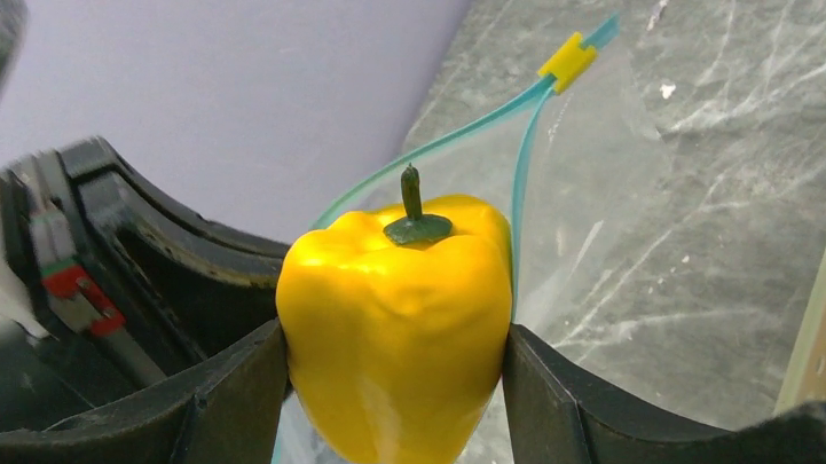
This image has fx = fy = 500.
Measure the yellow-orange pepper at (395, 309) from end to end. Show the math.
True span: about 8.9 cm
Edge pixels: (330, 444), (452, 195)
Span in pixels = sqrt((452 - 330)^2 + (444 - 195)^2) = 277 px
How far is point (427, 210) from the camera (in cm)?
15.7
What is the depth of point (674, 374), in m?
0.31
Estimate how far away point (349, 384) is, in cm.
14.0
